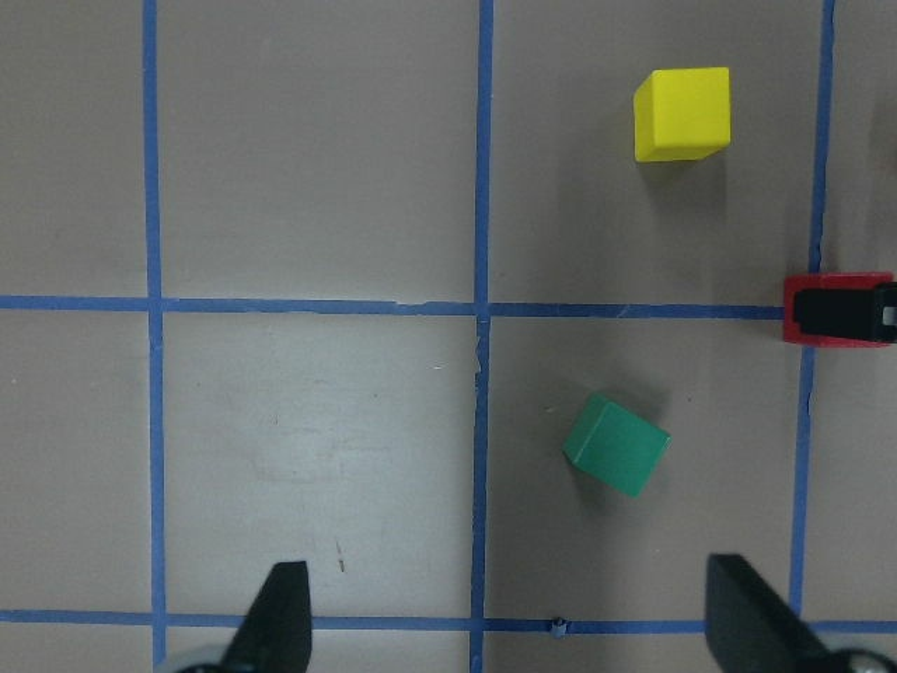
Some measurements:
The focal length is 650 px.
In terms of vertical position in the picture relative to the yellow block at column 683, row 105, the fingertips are further down.
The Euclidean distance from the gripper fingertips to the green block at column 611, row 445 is 0.284 metres.
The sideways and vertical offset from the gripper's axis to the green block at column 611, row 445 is 0.091 metres to the right and 0.043 metres down.
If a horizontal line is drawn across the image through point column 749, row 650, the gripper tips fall above it.
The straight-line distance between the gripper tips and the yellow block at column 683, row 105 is 0.356 metres.
